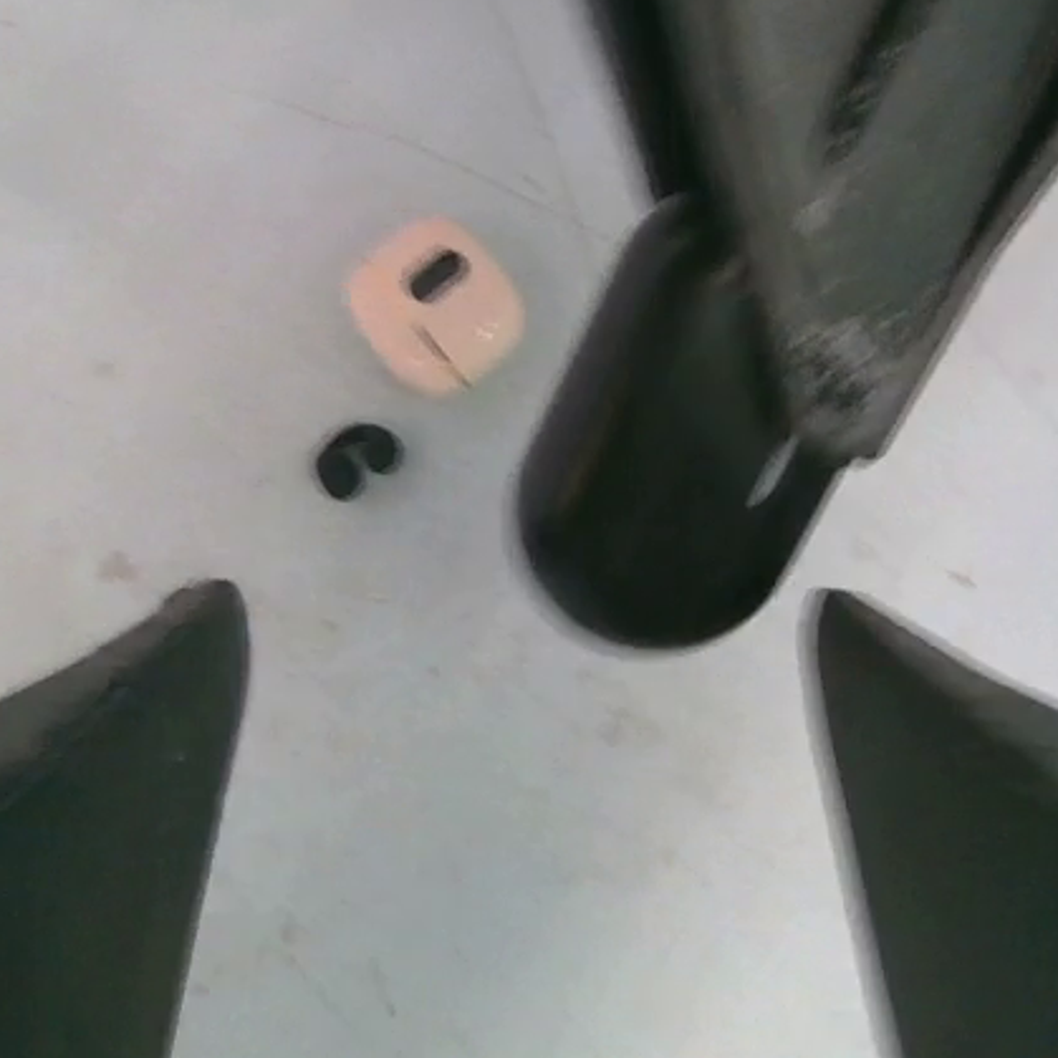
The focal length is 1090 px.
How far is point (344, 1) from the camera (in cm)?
38.3
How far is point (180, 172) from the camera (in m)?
0.382
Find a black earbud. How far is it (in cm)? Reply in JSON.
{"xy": [364, 448], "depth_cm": 32.8}
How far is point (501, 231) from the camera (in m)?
0.343
